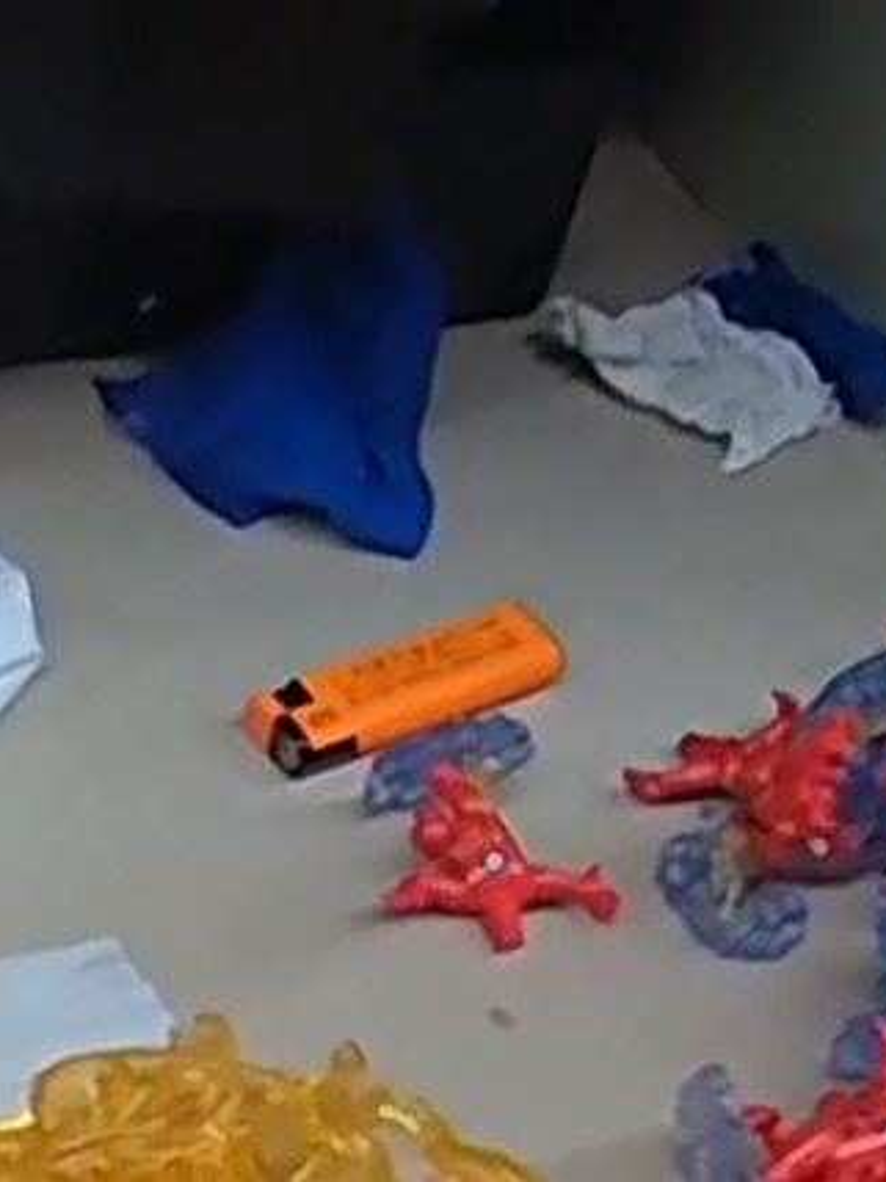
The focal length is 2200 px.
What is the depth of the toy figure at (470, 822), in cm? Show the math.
Edge pixels: (446, 724), (516, 950)
Physical size ≈ 5.2 cm
Apparent size = √((516 − 446)² + (950 − 724)²) = 237 px
Distance = focal length × physical size ÷ apparent size = 2200 × 5.2 ÷ 237 = 48.3 cm
